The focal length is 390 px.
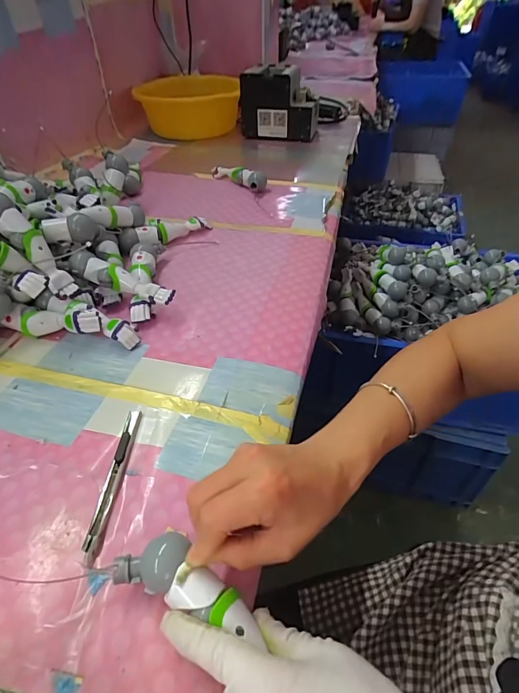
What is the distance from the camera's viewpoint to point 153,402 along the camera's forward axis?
38.9 centimetres

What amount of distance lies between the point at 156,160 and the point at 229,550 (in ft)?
3.27

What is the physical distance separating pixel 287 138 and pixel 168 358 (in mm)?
822

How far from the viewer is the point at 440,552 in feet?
1.48

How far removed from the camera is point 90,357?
0.45m

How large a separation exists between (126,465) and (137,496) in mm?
30

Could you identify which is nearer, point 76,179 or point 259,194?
point 76,179

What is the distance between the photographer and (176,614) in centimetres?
23.8

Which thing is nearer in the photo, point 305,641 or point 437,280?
point 305,641

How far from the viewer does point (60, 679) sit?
0.24m

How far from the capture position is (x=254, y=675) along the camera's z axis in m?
0.19

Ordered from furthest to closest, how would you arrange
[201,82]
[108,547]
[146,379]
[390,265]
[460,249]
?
1. [201,82]
2. [460,249]
3. [390,265]
4. [146,379]
5. [108,547]

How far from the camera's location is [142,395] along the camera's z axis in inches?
15.61

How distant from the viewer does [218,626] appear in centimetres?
23.0

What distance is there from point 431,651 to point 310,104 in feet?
3.69

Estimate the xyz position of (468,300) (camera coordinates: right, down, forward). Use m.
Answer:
(0.425, -0.094, 0.801)

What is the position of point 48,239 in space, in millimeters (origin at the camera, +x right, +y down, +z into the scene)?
(-263, -133, 491)

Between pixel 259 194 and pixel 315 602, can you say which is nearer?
pixel 315 602

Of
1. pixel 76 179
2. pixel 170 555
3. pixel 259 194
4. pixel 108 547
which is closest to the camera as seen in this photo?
pixel 170 555

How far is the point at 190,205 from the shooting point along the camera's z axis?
711 mm

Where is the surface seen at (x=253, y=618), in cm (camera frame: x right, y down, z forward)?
(-0.4, 16.9, 24.5)

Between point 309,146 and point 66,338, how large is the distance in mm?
817

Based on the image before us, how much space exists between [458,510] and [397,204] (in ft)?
4.51
